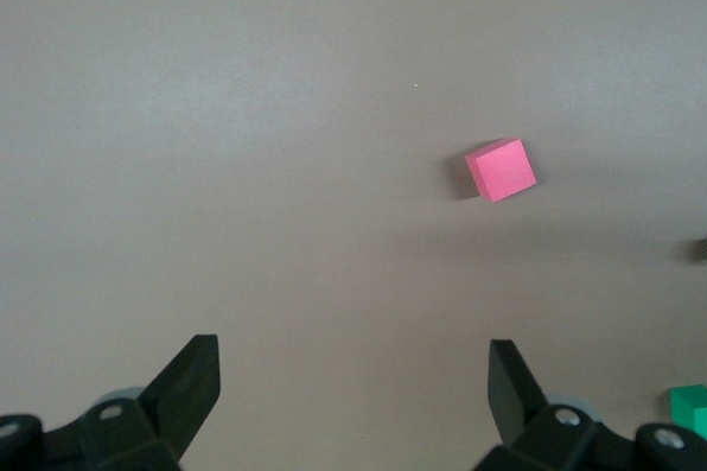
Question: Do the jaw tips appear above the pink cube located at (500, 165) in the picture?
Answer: no

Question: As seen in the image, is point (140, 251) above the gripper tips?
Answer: yes

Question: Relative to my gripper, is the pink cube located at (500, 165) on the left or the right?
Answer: right

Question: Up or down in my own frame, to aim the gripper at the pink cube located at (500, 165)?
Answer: up

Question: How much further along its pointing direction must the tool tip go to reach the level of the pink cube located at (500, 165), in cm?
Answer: 39.9

